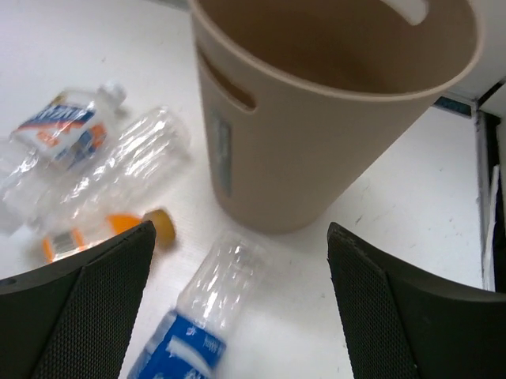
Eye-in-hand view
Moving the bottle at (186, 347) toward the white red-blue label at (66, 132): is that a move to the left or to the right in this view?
Left.

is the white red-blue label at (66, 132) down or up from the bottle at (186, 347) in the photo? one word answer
Up.

